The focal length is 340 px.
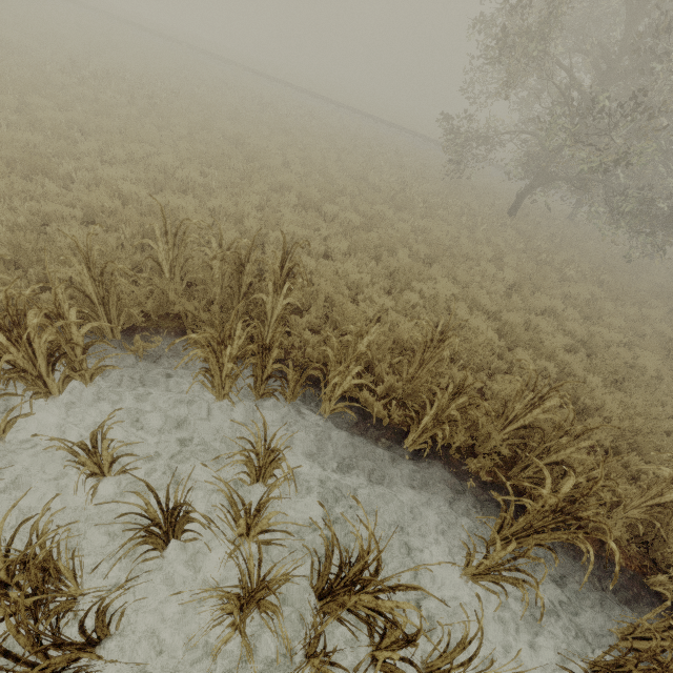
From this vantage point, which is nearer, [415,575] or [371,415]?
[415,575]

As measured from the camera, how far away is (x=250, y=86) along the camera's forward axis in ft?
78.1

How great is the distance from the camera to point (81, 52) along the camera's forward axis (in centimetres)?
1549

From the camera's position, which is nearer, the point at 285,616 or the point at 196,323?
the point at 285,616

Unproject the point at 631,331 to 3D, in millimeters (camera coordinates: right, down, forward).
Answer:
(9012, -145, 10281)

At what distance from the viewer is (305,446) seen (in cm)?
474

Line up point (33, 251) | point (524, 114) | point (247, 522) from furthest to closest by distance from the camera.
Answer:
point (524, 114) → point (33, 251) → point (247, 522)

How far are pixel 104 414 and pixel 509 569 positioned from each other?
4.99 meters

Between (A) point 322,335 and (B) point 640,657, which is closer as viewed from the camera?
(B) point 640,657

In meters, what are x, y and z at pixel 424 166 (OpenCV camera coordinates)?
(5.01, -9.69, 19.20)

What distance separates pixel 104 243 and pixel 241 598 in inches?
224

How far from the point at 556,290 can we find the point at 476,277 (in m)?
3.51

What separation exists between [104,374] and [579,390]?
8377mm

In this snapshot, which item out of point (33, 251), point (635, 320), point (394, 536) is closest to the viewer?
point (394, 536)

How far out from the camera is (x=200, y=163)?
1044 centimetres

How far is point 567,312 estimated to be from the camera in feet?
32.8

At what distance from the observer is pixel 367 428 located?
5.14 metres

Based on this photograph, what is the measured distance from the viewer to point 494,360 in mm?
7105

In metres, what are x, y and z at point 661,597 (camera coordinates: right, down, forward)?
(4.31, 3.46, 4.46)

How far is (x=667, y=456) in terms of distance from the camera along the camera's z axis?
625cm

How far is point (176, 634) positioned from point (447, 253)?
10.7 m

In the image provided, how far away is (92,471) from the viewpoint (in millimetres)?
3465
